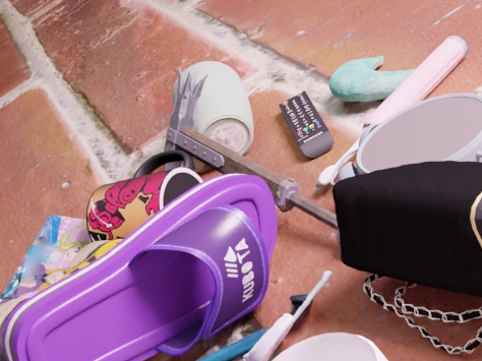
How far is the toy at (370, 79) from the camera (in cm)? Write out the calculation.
Edges: (328, 82), (413, 71)
Physical span ≈ 8.8 cm
Span in pixels = √((413 - 328)² + (82 - 71)²) = 86 px
Focal length ≈ 930 px
Distance from the camera = focal length × physical span / span in pixels = 930 × 8.8 / 86 = 95.2 cm
